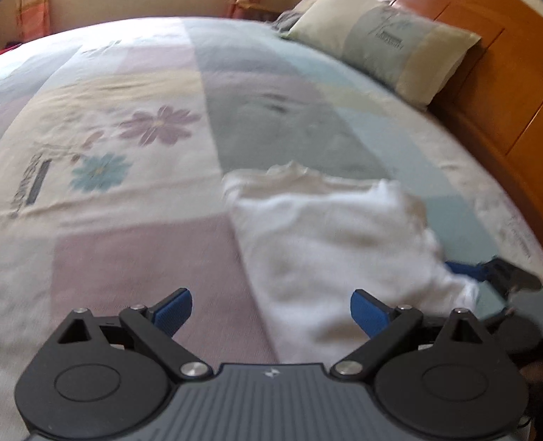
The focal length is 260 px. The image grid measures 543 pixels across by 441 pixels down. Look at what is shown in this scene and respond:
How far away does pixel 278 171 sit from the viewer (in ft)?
0.901

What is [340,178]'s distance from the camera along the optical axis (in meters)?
0.313

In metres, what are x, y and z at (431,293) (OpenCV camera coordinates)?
(0.146, 0.066, 0.202)

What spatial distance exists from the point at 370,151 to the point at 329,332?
302mm

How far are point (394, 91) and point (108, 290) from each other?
79.5 centimetres

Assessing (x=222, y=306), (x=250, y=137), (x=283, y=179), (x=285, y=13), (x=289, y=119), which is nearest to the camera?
(x=222, y=306)

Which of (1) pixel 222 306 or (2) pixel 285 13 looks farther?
(2) pixel 285 13

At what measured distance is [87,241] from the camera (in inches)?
7.18

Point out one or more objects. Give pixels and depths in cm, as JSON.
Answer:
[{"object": "bedspread", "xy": [134, 239], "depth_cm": 19.7}]

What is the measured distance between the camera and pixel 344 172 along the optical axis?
0.324 metres

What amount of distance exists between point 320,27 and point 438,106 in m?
0.466

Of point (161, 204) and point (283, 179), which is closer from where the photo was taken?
point (161, 204)

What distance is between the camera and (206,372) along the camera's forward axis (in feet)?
0.196

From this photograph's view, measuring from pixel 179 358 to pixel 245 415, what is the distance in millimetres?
29

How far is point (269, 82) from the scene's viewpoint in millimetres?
461

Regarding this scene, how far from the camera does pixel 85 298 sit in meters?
0.154

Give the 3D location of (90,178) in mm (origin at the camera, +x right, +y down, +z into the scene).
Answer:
(-188, -46, 224)

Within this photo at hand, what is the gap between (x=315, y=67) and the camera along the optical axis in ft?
1.990
